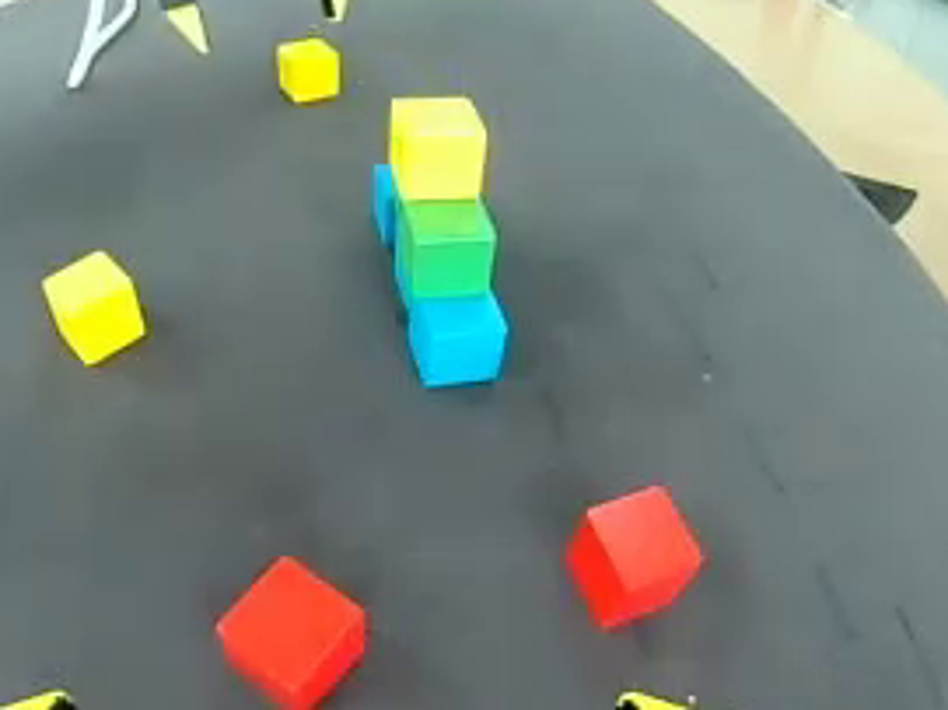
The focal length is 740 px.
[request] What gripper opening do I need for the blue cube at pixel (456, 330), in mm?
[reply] About 36 millimetres.
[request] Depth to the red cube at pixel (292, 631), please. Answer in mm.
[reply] About 198 millimetres.
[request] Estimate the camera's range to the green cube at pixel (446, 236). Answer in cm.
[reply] About 25.6 centimetres.
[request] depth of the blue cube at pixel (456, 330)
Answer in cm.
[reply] About 27.0 centimetres.
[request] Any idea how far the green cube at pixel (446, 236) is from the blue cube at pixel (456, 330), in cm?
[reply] About 3.6 centimetres.
